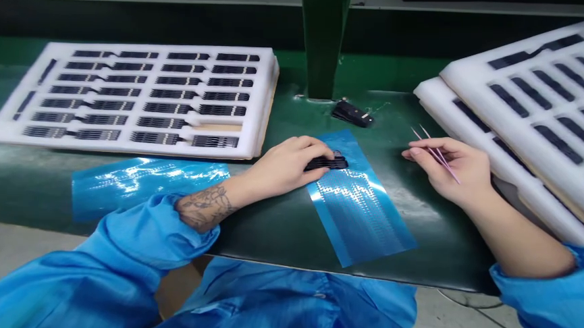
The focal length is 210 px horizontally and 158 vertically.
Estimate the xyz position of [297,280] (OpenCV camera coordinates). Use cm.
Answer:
(1.1, 23.9, 35.0)

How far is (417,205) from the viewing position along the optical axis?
0.31 m

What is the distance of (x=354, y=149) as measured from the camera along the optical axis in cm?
34.3

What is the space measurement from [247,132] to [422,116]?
303 mm

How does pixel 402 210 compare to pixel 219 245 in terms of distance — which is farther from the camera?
pixel 219 245

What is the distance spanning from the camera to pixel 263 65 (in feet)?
1.11

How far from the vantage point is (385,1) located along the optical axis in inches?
16.91

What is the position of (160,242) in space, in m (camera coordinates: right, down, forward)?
(-0.144, 0.114, 0.254)

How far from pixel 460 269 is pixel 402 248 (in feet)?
0.26

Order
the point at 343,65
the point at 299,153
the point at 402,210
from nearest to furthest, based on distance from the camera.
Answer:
the point at 299,153
the point at 402,210
the point at 343,65

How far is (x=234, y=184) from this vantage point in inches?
10.92

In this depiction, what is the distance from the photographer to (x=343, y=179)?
1.084 ft

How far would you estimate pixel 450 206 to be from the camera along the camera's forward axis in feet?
1.04

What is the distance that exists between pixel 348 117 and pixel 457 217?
26.0 centimetres

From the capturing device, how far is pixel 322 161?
0.32m

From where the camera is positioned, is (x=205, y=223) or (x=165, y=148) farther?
(x=165, y=148)

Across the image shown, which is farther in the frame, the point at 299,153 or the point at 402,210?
the point at 402,210

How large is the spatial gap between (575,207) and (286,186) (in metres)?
0.34

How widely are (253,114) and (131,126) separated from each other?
0.617ft

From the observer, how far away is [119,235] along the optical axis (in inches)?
10.22

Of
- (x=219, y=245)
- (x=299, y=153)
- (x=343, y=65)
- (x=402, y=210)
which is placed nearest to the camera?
(x=299, y=153)

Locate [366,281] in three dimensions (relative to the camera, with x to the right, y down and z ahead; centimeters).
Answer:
(14.1, 28.9, 41.0)

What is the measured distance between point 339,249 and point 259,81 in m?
0.35
